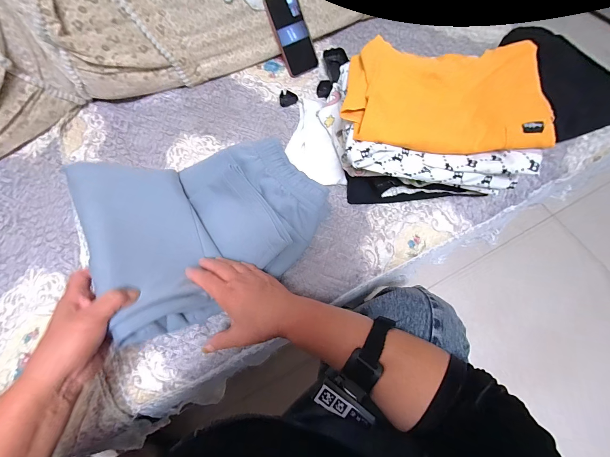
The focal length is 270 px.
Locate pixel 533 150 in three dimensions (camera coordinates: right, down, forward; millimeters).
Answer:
(312, -106, 374)

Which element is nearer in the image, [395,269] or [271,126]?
[395,269]

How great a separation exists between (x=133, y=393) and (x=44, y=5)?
2.048 ft

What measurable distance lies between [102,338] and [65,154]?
17.96 inches

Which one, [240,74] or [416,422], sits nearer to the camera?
[416,422]

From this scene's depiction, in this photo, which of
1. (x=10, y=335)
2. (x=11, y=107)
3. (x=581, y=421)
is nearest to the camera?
(x=10, y=335)

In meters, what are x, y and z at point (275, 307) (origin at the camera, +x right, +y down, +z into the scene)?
(-0.036, 0.097, 0.333)

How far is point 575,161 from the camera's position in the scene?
19.48 inches

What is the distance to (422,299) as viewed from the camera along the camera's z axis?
1.201 feet

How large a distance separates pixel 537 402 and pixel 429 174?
0.81 m

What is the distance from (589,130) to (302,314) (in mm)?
624

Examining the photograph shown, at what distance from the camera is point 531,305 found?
804mm

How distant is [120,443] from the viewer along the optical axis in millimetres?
467

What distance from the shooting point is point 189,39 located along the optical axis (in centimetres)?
54.9

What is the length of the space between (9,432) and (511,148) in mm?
629

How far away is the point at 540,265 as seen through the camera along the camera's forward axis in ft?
2.69

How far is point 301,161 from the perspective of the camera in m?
0.52

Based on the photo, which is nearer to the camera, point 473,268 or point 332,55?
point 332,55

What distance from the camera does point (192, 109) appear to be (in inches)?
23.76

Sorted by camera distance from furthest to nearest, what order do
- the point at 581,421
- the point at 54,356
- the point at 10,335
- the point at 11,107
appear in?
the point at 581,421, the point at 11,107, the point at 10,335, the point at 54,356

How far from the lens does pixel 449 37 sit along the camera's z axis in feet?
2.08

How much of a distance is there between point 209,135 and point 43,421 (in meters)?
0.49

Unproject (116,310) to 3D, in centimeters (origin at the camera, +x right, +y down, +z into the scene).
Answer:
(-20.6, 9.0, 30.0)
